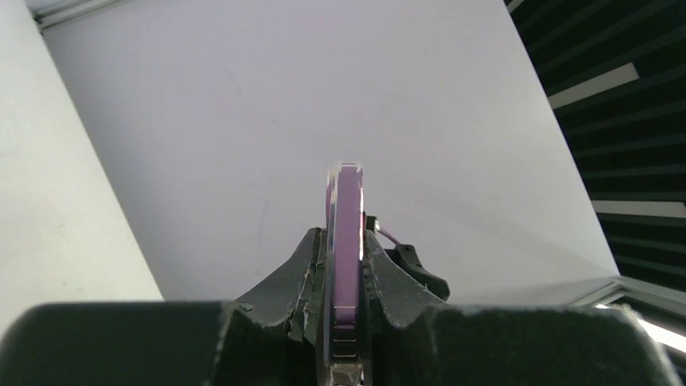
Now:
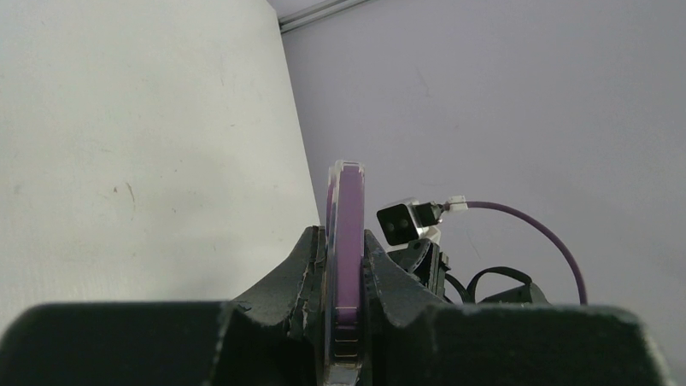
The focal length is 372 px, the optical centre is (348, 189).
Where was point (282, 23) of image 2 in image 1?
[40, 15]
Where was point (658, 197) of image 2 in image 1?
[451, 163]
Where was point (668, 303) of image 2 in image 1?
[470, 248]
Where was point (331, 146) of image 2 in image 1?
[139, 159]
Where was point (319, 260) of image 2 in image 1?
on the gripper
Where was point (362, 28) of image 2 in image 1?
[150, 21]
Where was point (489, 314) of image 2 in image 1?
on the gripper
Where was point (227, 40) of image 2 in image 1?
out of view
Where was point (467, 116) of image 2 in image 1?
[282, 109]
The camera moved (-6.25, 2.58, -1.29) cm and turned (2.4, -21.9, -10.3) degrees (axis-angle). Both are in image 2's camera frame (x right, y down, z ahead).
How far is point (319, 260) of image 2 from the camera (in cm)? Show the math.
Match in image 1: it moves with the camera, so can't triangulate
Depth ≈ 10.5 cm
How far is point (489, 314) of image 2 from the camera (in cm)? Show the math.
Match in image 1: it moves with the camera, so can't triangulate
Depth ≈ 3.3 cm
